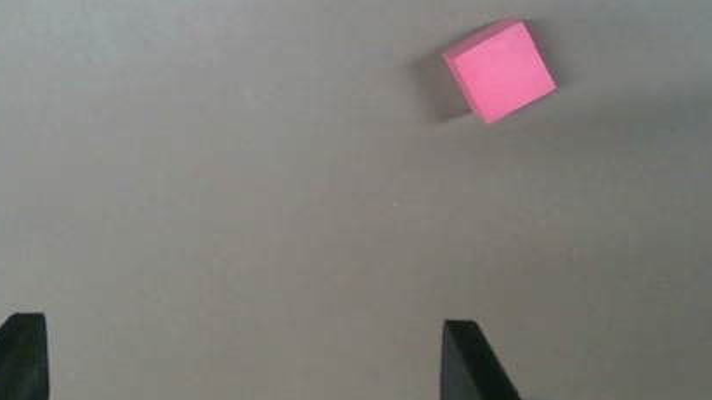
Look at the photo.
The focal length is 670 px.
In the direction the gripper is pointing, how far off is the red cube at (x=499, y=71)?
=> around 36.1 centimetres
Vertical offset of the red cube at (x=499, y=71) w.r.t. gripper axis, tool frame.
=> 5.5 centimetres up
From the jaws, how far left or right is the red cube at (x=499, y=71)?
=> 17.3 centimetres right
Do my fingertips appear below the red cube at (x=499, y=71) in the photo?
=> yes
